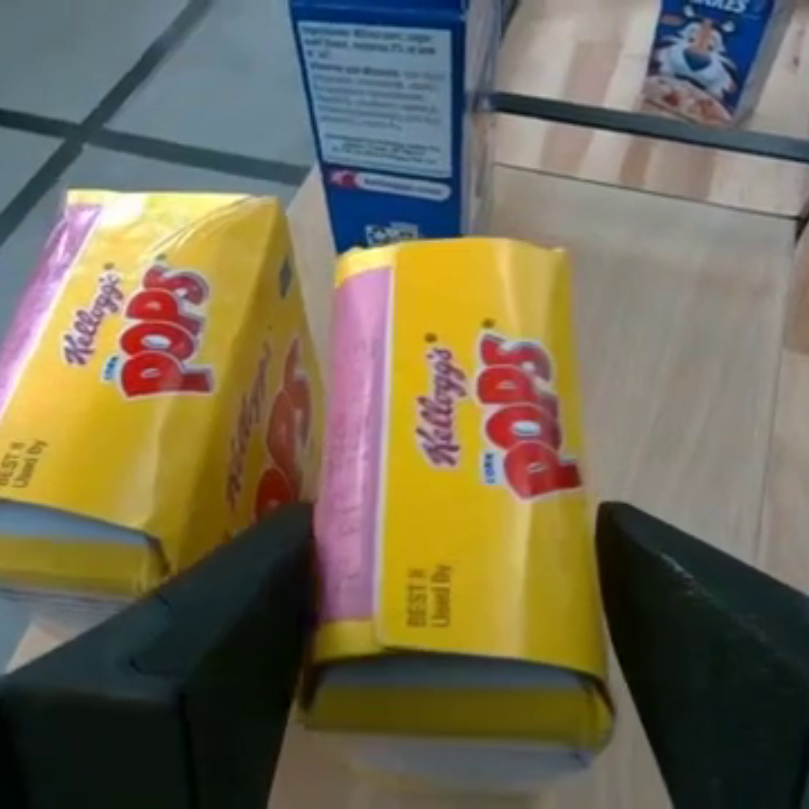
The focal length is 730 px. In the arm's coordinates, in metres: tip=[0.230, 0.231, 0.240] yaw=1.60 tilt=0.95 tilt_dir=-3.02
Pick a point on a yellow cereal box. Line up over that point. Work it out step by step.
Yellow cereal box: pixel (140, 439)
Spot straight below the gripper: (465, 537)
Error right in the picture ≈ -0.045 m
Error up in the picture ≈ 0.008 m
Picture right, in the arm's axes = (cos(yaw), sin(yaw)) = (cos(1.60), sin(1.60)) = (-0.029, 1.000)
Picture up, in the arm's axes = (-sin(yaw), cos(yaw)) = (-1.000, -0.029)
Move = error right * picture right + error up * picture up = -0.045 * (-0.029, 1.000) + 0.008 * (-1.000, -0.029) = (-0.007, -0.045) m
New position = tip + move = (0.230, 0.231) + (-0.007, -0.045) = (0.223, 0.186) m
Length of the move = sqrt((-0.007)^2 + (-0.045)^2) = 0.046 m
Lined up before the move (within 0.02 m)? 0.046 >= 0.02, so no
